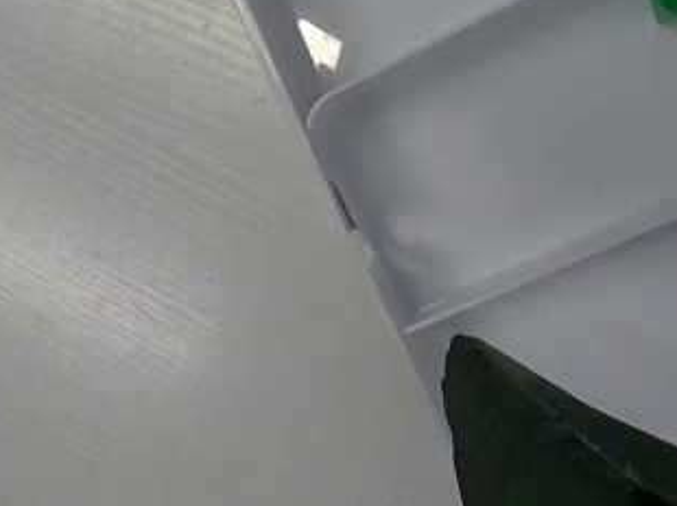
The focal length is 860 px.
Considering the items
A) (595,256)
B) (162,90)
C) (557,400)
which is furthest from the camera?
(162,90)

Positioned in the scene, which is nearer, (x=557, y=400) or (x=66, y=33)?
(x=557, y=400)

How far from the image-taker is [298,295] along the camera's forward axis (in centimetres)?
32.4

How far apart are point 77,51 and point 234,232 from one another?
9.5 centimetres

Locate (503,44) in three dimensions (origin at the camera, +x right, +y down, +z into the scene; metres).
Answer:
(0.055, -0.071, 0.298)

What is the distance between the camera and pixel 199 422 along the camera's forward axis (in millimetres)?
337

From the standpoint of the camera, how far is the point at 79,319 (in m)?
0.340

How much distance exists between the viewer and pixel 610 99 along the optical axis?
0.295 metres

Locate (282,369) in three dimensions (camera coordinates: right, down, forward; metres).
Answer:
(-0.022, 0.045, 0.328)

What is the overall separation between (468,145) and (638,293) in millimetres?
76

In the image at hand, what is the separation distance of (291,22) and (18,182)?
0.128m

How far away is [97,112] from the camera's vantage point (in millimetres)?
328

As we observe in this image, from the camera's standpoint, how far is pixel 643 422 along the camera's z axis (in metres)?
0.306

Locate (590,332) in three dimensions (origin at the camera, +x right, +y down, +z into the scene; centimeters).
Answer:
(8.5, 2.7, 30.5)

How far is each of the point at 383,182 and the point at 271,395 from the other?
9.2 cm

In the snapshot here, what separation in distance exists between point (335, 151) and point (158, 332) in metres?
0.101

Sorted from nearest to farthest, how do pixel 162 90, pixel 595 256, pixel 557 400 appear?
pixel 557 400 < pixel 595 256 < pixel 162 90

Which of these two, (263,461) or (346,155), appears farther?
(263,461)

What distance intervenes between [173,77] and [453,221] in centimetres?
11.7

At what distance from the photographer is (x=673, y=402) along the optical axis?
30.3 cm

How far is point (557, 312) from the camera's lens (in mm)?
306

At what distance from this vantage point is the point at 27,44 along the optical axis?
330 mm

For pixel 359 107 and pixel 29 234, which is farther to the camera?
pixel 29 234
